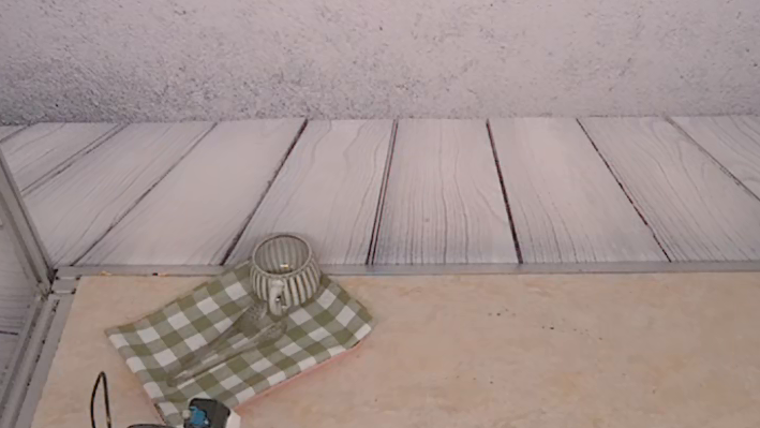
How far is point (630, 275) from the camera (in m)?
1.24
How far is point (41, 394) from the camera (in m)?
1.09
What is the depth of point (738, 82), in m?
1.04
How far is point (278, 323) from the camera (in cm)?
113.8
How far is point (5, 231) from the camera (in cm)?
117.4
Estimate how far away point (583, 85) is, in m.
1.05
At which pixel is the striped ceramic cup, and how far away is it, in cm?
(285, 275), 113.1 cm
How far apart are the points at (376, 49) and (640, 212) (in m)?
0.47
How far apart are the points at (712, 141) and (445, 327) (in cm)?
44.7
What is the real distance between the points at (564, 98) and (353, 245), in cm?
38.0
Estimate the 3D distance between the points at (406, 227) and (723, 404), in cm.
50.8
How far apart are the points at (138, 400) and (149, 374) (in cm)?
3.9
